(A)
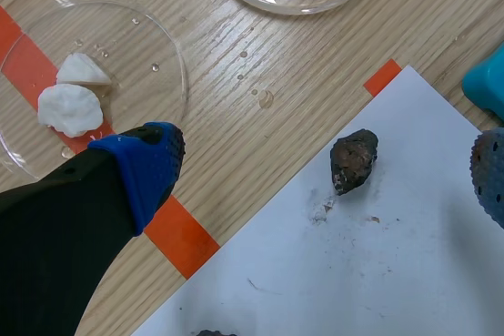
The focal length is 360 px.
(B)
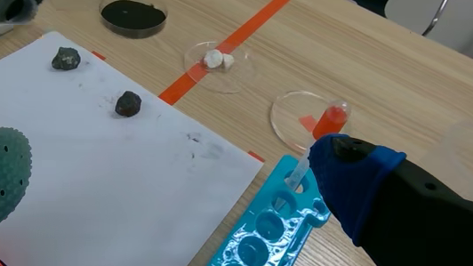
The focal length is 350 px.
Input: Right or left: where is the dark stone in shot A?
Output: right
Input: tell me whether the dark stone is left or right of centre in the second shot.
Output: left
